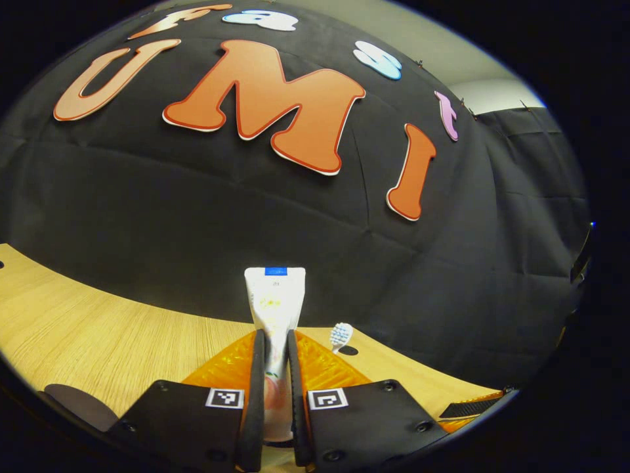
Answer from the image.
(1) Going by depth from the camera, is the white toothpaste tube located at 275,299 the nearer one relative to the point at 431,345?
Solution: yes
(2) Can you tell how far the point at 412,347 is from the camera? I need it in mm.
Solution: 653 millimeters
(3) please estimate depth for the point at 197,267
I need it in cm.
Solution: 32.4 centimeters
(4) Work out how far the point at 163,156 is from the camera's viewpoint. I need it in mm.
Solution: 259 millimeters
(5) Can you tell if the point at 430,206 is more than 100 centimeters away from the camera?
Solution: no
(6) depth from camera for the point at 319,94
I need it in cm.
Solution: 34.3 centimeters
